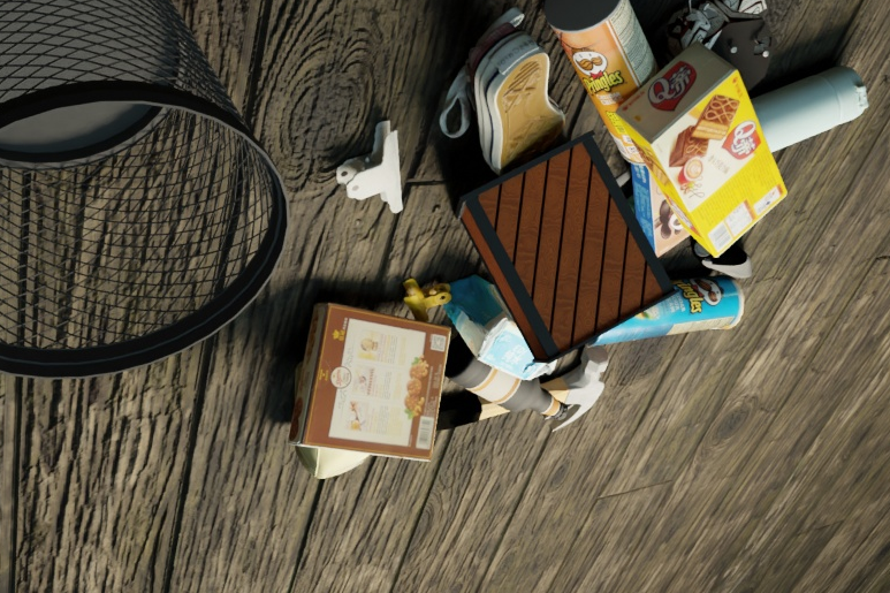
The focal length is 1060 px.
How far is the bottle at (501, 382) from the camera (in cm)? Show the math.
Edge pixels: (448, 351), (556, 412)
Real size parallel to the image plane ≈ 14.9 cm
Size in the image = √((556 - 448)² + (412 - 351)²) = 124 px
Distance = focal length × real size / size in the image = 1060 × 14.9 / 124 = 127.4 cm
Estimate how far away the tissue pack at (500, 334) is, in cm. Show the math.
Edge pixels: (453, 281), (533, 379)
Real size parallel to the image plane ≈ 14.2 cm
Size in the image = √((533 - 453)² + (379 - 281)²) = 127 px
Distance = focal length × real size / size in the image = 1060 × 14.2 / 127 = 118.5 cm
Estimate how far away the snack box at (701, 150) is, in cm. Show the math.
Edge pixels: (658, 71), (760, 219)
Real size parallel to the image plane ≈ 18.2 cm
Size in the image = √((760 - 658)² + (219 - 71)²) = 180 px
Distance = focal length × real size / size in the image = 1060 × 18.2 / 180 = 107.2 cm
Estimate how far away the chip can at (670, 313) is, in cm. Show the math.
Edge pixels: (597, 337), (741, 318)
Real size parallel to the image plane ≈ 18.4 cm
Size in the image = √((741 - 597)² + (337 - 318)²) = 145 px
Distance = focal length × real size / size in the image = 1060 × 18.4 / 145 = 134.5 cm
